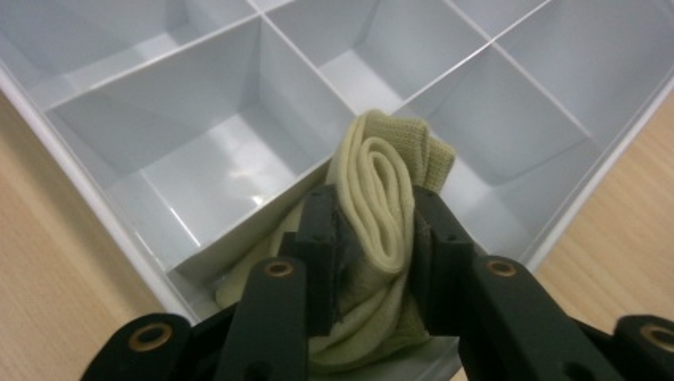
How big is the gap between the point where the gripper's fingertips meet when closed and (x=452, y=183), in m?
0.092

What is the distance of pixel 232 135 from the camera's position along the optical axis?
0.556 feet

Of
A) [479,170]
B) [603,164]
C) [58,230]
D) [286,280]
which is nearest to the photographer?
[286,280]

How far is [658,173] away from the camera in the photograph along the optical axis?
0.233m

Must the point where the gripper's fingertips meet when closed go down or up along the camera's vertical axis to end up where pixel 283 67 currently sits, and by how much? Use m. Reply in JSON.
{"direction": "up", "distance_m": 0.056}

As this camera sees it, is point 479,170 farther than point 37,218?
Yes

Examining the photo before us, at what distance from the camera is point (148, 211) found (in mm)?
149

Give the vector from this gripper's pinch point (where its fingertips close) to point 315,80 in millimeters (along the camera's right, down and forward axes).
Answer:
(-17, -48, 16)

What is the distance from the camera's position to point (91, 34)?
0.504 feet

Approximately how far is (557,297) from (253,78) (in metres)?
0.189

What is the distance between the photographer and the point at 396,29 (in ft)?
0.598

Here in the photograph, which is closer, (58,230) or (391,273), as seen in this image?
(391,273)

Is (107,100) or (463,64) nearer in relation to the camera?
(107,100)

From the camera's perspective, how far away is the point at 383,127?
0.316ft

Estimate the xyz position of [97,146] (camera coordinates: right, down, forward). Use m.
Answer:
(-0.087, -0.016, 0.126)

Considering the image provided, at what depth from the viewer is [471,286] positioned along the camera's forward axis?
0.066 m

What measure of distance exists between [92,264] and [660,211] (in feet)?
1.045

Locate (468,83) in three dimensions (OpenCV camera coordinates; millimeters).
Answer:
(64, -52, 168)

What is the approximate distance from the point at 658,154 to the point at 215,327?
30.9 centimetres

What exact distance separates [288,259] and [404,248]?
29mm

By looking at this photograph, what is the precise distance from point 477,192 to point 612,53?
100mm

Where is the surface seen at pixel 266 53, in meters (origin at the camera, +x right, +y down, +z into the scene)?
(-0.029, -0.057, 0.142)

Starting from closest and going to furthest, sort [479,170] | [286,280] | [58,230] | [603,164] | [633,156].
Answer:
[286,280] < [603,164] < [58,230] < [479,170] < [633,156]

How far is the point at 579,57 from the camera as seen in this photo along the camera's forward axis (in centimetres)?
19.1

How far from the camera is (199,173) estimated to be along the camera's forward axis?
0.524 feet

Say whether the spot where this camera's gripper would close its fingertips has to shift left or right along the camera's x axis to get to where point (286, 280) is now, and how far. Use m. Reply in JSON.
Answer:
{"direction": "left", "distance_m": 0.018}

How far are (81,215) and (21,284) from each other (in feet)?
0.107
